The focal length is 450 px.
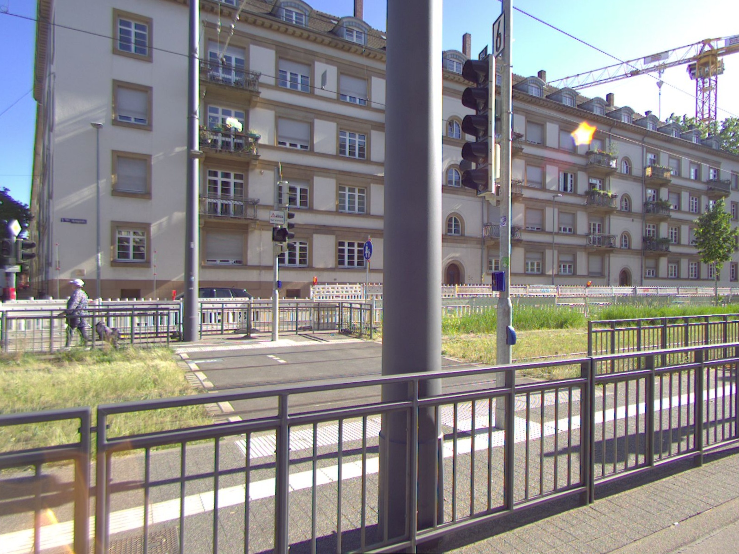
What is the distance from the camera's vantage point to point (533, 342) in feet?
35.7

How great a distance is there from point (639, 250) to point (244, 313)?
3908 cm

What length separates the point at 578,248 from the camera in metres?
36.4

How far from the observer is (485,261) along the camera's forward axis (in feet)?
105

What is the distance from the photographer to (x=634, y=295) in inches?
863

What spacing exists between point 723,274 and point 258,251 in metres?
49.4

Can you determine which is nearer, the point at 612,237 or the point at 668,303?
the point at 668,303

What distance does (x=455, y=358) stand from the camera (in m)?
9.05

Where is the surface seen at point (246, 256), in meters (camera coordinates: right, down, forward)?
(-6.49, -1.01, 24.42)

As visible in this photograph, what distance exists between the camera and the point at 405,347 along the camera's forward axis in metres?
10.6

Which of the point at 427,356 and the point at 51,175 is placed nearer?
the point at 427,356

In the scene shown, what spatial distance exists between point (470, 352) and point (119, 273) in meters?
18.5

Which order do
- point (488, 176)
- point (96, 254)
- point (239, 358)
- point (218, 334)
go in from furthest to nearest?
point (96, 254) > point (218, 334) > point (239, 358) > point (488, 176)

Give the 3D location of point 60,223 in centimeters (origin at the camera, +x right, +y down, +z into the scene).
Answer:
(-1363, -226, 2081)

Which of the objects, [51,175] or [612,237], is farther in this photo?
[612,237]

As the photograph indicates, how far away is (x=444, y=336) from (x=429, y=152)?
10.7m

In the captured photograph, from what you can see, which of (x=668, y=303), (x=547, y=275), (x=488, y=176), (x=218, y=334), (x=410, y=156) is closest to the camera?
(x=410, y=156)

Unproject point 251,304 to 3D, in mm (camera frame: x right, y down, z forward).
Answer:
(-3900, 877, 15315)

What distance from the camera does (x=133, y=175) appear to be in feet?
73.1

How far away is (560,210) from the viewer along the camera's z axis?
35719 mm

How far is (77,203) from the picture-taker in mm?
21075

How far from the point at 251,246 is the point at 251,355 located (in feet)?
52.5

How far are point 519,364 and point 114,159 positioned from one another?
21155mm
